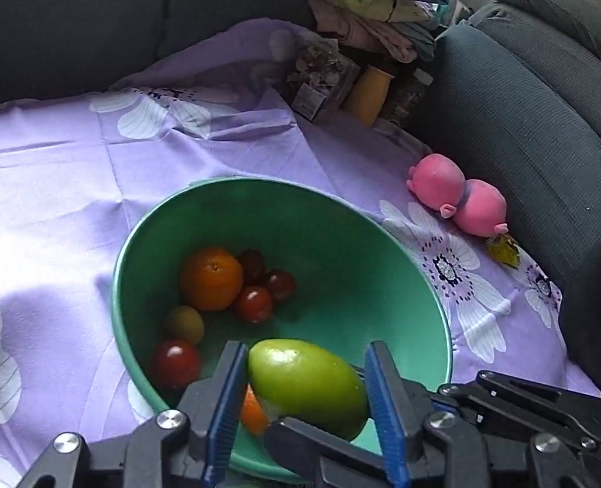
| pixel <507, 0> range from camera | 68 centimeters. |
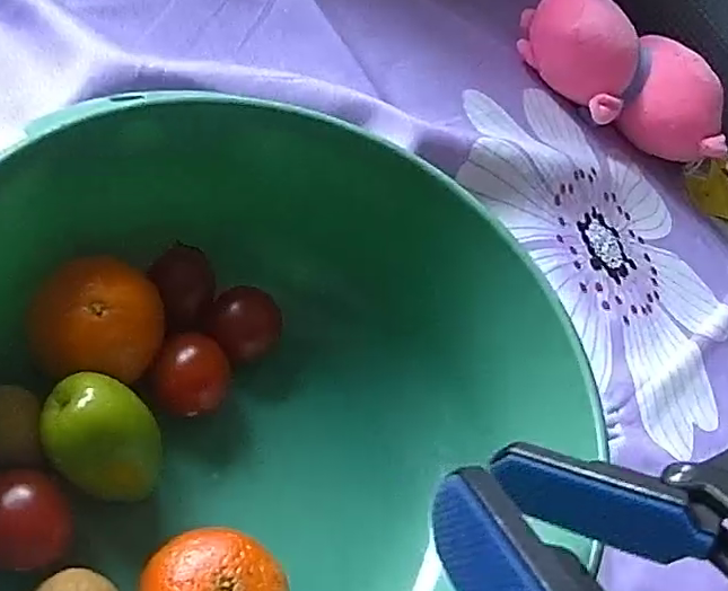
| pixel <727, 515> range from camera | 13 centimeters. |
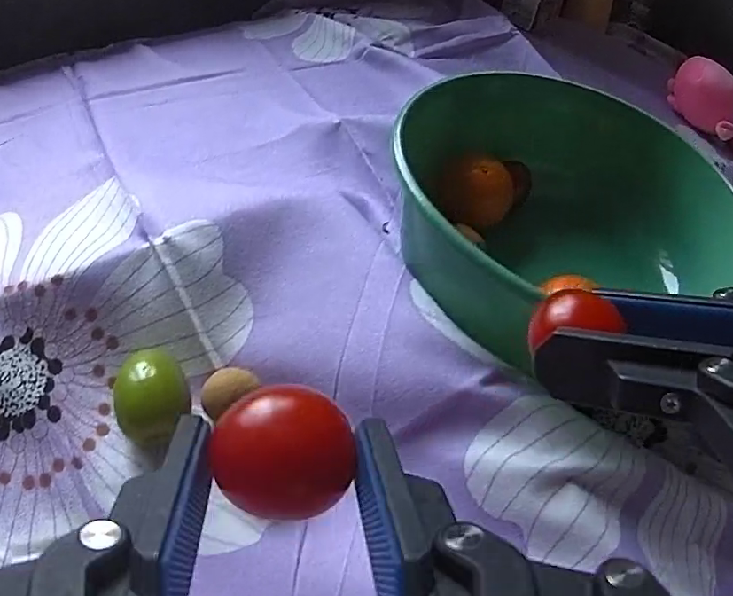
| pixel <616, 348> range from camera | 12 centimeters. |
